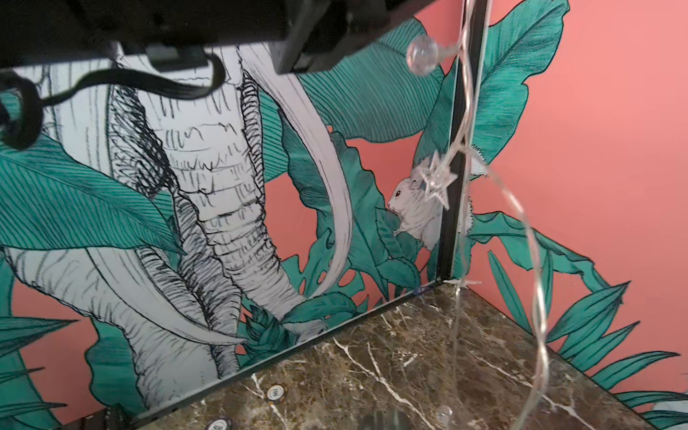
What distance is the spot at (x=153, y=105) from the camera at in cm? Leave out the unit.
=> 44.1
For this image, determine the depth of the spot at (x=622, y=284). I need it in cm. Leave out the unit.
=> 47.2
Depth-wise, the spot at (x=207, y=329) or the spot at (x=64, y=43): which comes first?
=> spot at (x=64, y=43)
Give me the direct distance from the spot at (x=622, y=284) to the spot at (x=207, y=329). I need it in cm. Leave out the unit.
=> 70.9
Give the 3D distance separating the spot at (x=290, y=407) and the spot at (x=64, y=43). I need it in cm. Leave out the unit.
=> 54.5
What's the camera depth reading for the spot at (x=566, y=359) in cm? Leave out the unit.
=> 58.1
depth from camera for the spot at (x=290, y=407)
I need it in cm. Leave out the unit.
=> 52.3
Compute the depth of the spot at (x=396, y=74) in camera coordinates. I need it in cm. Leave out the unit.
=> 58.4
